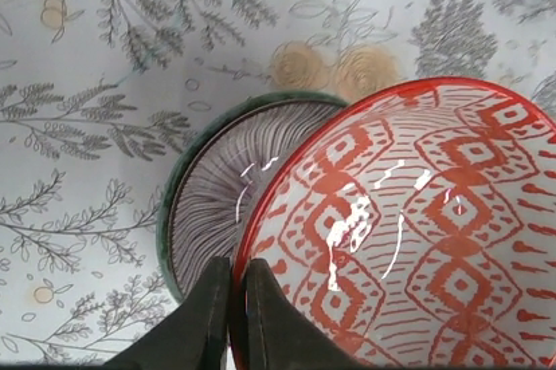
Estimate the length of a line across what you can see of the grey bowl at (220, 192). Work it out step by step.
True size ~ 8.9 cm
Edges: (161, 268), (292, 92)
Size in pixels = sqrt((292 - 161)**2 + (268 - 92)**2) = 219 px
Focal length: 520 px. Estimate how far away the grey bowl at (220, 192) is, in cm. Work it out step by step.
Depth = focal length * true size / size in pixels = 520 * 8.9 / 219 = 21.1 cm
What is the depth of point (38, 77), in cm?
23.5
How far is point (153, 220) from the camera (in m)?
0.269
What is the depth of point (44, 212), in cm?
25.1
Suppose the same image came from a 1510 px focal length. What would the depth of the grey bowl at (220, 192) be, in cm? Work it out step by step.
Depth = focal length * true size / size in pixels = 1510 * 8.9 / 219 = 61.4 cm
